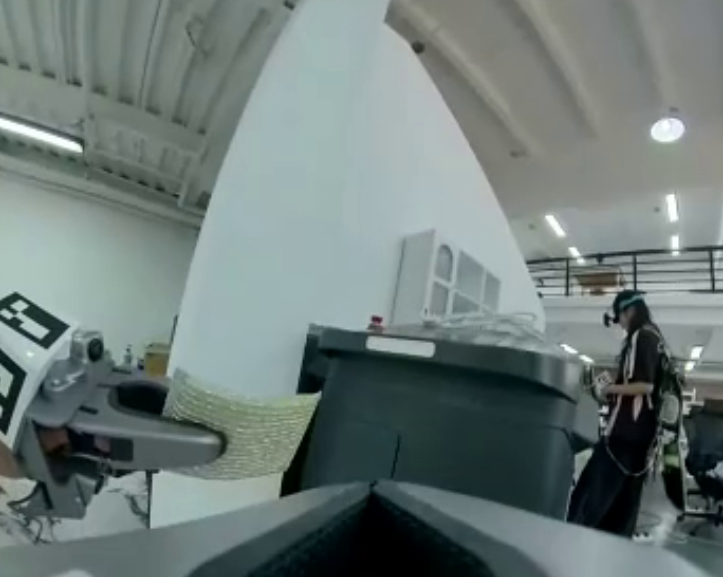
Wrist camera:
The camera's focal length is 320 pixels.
- depth reading for pixel x=569, y=313: 15.5 feet
- measured distance pixel x=216, y=447 to pixel x=455, y=246: 6.8 feet
- pixel x=233, y=87 z-depth: 5.6 feet
- pixel x=216, y=447 observed depth: 0.6 feet
- farther object (pixel x=595, y=83 | pixel x=182, y=123): pixel x=595, y=83
- farther item, pixel x=455, y=246 vs pixel x=461, y=45: pixel x=461, y=45
- dist pixel x=233, y=87 to pixel x=595, y=83: 15.8 feet
